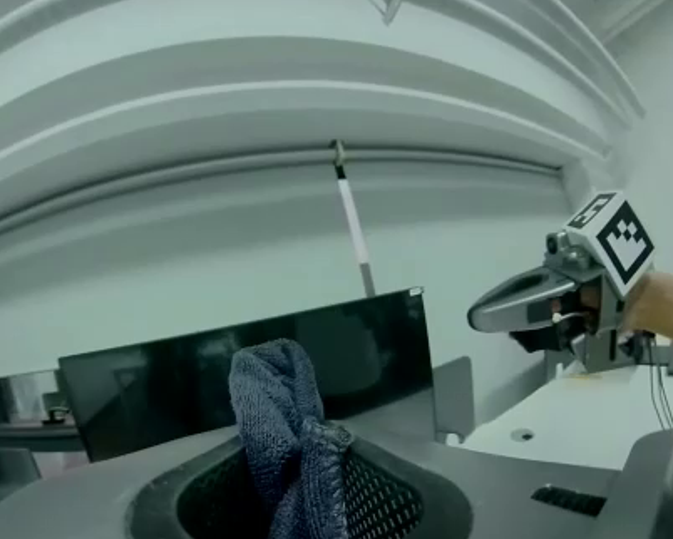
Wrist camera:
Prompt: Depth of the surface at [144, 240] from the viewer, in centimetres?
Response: The depth is 69.2 centimetres.

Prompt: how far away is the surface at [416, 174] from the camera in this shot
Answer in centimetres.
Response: That's 108.0 centimetres.

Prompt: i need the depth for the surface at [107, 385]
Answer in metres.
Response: 0.259 metres or so.

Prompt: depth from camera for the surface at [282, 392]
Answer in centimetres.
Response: The surface at [282, 392] sits about 9.2 centimetres away.

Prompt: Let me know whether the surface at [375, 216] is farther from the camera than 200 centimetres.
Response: Nope.

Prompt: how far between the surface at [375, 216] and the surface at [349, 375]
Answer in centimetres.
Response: approx 70.1 centimetres

